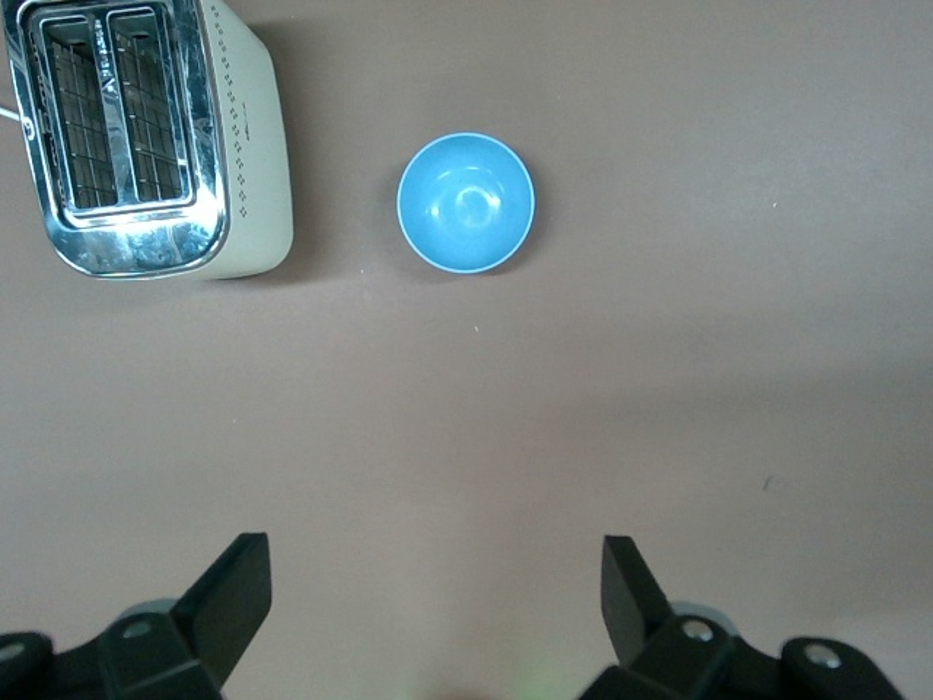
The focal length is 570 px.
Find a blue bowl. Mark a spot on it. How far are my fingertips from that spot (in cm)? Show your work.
Where the fingertips would meet: at (435, 569), depth ≈ 16.4 cm
Blue bowl: at (464, 188), depth ≈ 58.2 cm
Ahead = object depth − fingertip depth = 58.2 − 16.4 = 41.8 cm
Right of the fingertips ≈ 0.3 cm
Down from the fingertips ≈ -23.5 cm
Distance = √(ahead² + right² + down²) = √(41.8² + 0.3² + (-23.5)²) = 48.0 cm
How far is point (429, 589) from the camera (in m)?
0.661
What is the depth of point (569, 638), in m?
0.664
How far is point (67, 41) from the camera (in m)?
0.443
